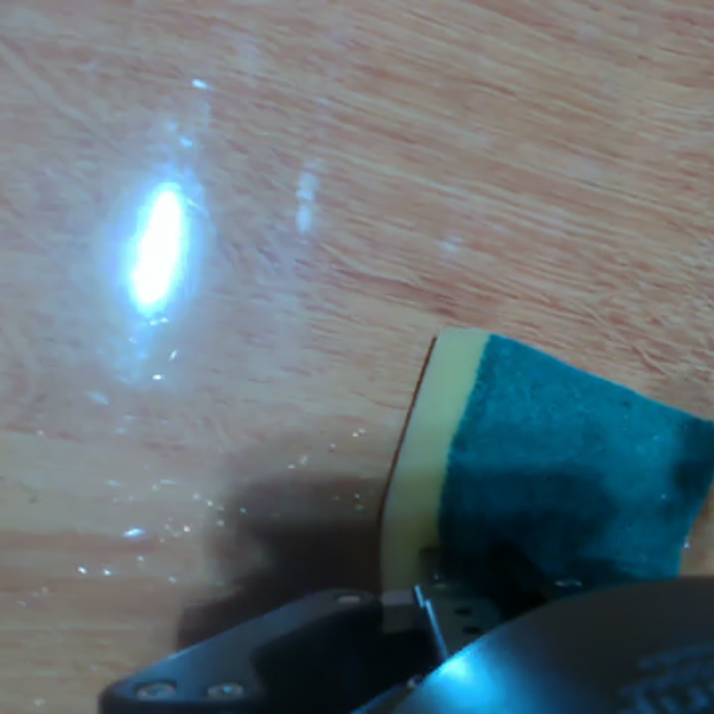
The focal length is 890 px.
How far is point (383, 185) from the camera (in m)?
0.244
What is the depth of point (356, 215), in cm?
24.3
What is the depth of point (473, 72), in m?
0.248
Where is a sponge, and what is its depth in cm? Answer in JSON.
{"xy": [556, 469], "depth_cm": 22.1}
